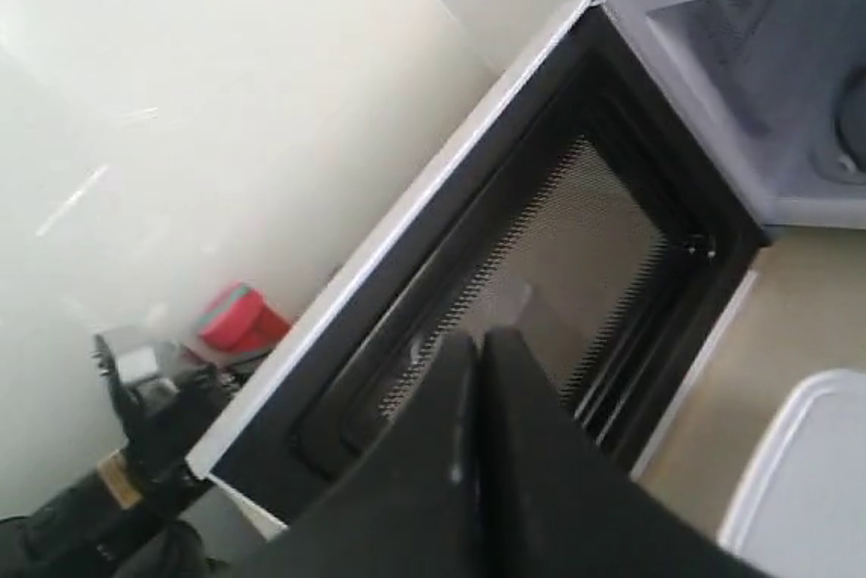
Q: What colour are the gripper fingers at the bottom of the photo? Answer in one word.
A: Black
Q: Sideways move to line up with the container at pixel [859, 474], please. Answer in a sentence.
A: The lateral offset of the container at pixel [859, 474] from the gripper fingertips is 0.184 metres to the right.
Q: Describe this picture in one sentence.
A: A tilted view past dark gripper fingers shows an open microwave door, with a white-rimmed object at the lower right and some black equipment and a red item at the left.
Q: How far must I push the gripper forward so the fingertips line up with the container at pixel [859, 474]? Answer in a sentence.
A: The forward offset of the container at pixel [859, 474] from the gripper's fingertips along the gripper's pointing direction is 0.188 metres.
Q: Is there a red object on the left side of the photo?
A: Yes, there is a red object on the left, behind the edge of the door.
